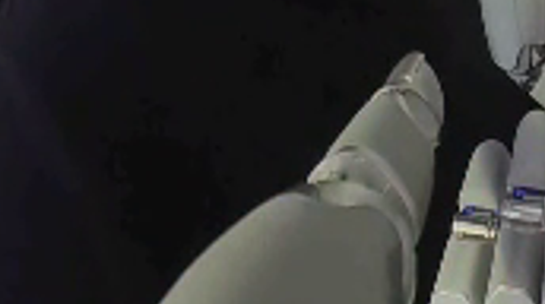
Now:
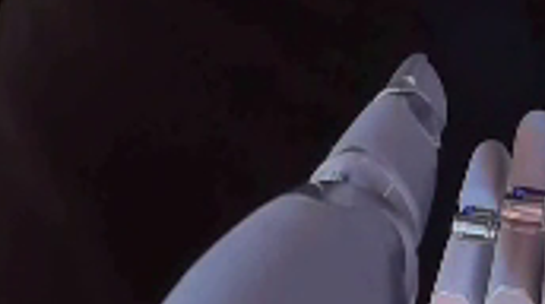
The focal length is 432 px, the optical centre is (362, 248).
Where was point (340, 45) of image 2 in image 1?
[352, 17]
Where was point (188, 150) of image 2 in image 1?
[200, 117]
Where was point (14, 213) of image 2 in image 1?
[26, 180]
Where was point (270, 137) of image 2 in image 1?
[282, 105]
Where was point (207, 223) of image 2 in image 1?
[219, 188]
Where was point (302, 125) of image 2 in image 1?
[313, 93]
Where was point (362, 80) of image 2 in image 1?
[373, 51]
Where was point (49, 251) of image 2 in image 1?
[60, 217]
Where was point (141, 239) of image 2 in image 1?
[152, 204]
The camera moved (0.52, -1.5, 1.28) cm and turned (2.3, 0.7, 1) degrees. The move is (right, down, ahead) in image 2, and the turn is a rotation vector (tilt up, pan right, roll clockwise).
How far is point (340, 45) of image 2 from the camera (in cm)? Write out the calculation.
Same point in image 1: (352, 17)
Lens distortion: too large to triangulate
Depth by eye ≈ 69.5 cm
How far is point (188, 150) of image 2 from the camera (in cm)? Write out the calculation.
Same point in image 1: (200, 117)
Lens distortion: too large to triangulate
Depth by eye ≈ 69.3 cm
